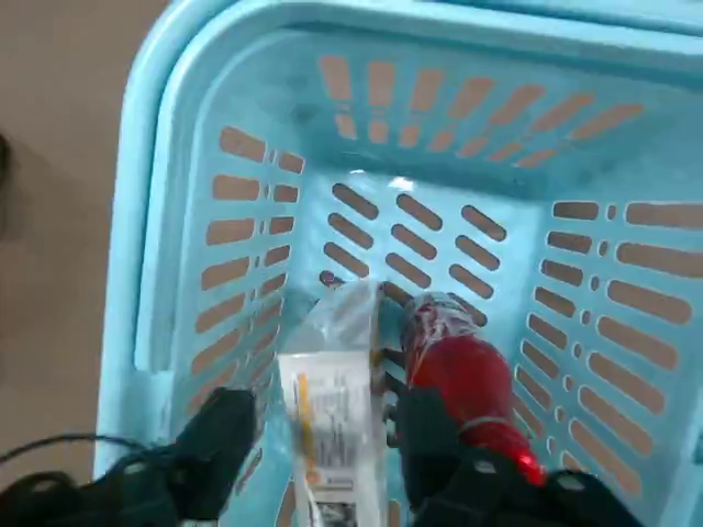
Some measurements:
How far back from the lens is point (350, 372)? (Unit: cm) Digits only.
16.6
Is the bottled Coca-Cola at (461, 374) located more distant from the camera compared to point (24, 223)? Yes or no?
no
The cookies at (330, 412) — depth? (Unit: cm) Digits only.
16.9
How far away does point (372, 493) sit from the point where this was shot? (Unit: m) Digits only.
0.173
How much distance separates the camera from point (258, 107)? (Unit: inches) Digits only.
7.2
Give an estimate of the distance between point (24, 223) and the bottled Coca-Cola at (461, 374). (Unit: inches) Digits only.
13.6
